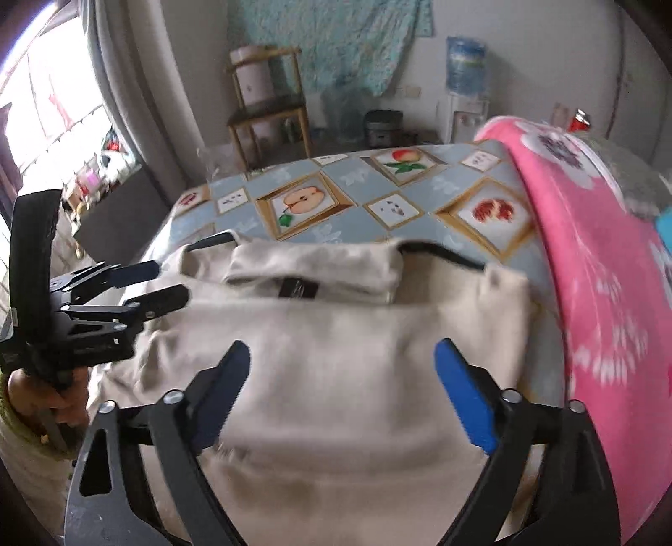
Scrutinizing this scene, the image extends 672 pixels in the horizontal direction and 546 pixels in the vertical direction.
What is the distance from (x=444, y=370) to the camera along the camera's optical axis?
9.9 cm

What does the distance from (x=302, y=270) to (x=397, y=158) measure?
31.9 cm

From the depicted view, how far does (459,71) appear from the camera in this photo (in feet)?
3.362

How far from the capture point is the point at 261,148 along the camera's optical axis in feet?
5.047

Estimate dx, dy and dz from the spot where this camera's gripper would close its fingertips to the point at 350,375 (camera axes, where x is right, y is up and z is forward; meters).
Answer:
(0.005, -0.049, 0.080)

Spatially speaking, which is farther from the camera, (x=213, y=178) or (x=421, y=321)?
(x=213, y=178)

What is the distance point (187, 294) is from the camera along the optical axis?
16.8 centimetres

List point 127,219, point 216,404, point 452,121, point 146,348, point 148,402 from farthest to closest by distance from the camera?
1. point 452,121
2. point 127,219
3. point 146,348
4. point 148,402
5. point 216,404

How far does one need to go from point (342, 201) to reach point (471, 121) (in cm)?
144.3

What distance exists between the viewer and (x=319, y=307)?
25.3cm

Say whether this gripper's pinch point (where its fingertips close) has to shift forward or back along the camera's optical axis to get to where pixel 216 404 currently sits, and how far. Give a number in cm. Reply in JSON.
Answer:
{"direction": "back", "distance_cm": 5.7}

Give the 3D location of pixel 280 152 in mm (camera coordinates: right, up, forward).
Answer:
(-422, 826, 1561)

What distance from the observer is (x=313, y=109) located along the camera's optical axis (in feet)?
4.965

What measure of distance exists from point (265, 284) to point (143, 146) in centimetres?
145.9

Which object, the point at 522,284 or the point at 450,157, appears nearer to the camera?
the point at 522,284

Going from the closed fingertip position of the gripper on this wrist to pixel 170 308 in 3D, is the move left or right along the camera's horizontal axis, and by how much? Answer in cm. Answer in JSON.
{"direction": "left", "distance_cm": 12.3}

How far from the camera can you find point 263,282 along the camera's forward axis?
28.0 centimetres

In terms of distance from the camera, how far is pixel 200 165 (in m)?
1.413

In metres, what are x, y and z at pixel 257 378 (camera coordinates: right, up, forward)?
(-0.080, -0.096, 0.219)

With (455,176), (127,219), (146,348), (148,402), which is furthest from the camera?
(127,219)

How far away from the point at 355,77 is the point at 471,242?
162.5cm

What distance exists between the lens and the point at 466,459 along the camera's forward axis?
0.137m

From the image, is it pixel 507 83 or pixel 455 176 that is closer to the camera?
pixel 455 176

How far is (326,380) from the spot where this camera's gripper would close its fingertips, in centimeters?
10.0

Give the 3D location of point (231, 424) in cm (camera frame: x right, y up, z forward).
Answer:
(-9.8, -13.1, 18.3)

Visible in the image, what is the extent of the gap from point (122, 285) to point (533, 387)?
38.1 cm

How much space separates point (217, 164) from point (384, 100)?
1.154 metres
